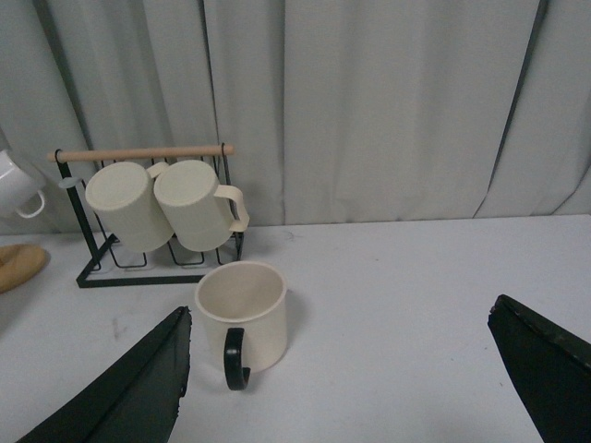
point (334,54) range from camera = 18.4 inches.
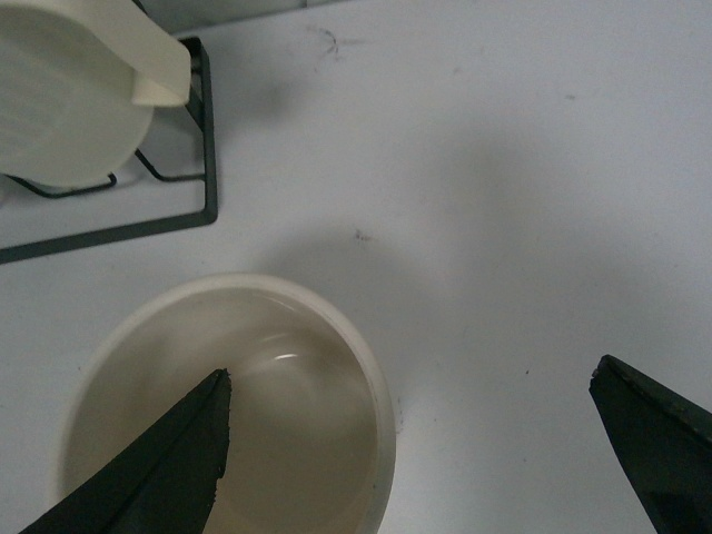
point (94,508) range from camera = 2.4 inches.
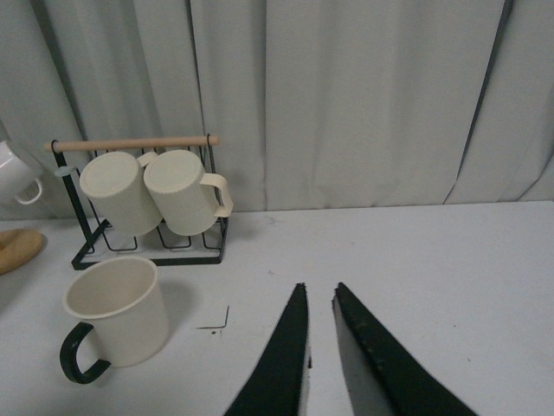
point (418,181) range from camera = 23.9 inches.
